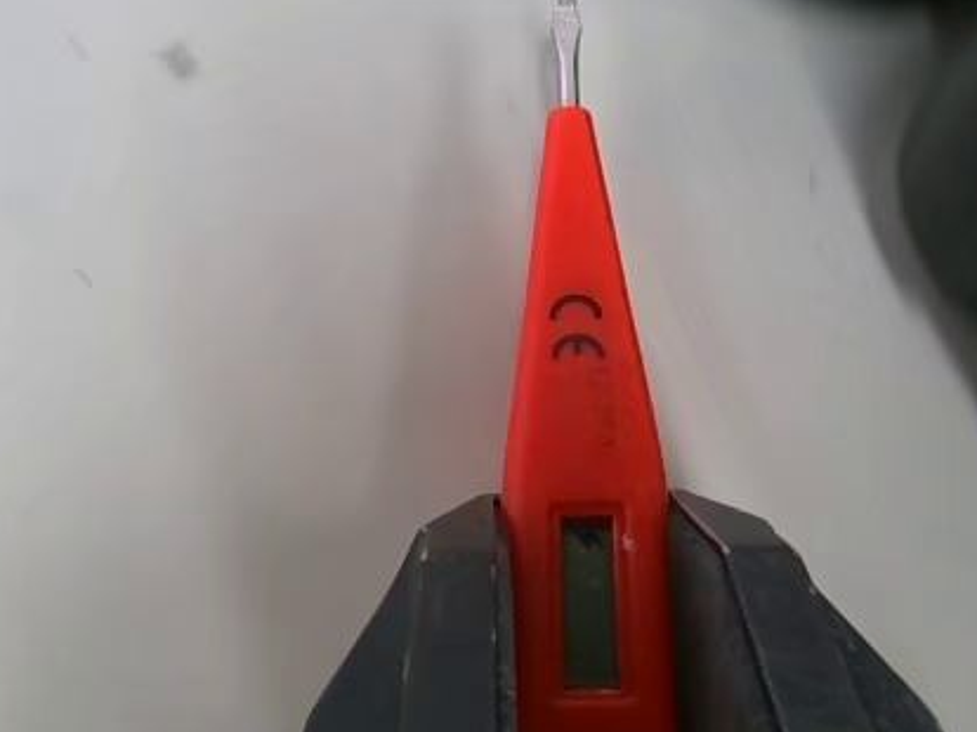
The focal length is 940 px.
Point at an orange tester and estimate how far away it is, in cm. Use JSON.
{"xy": [584, 596], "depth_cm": 8.6}
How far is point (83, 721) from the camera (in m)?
0.10
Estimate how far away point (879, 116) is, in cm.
12.4
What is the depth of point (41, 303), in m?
0.11
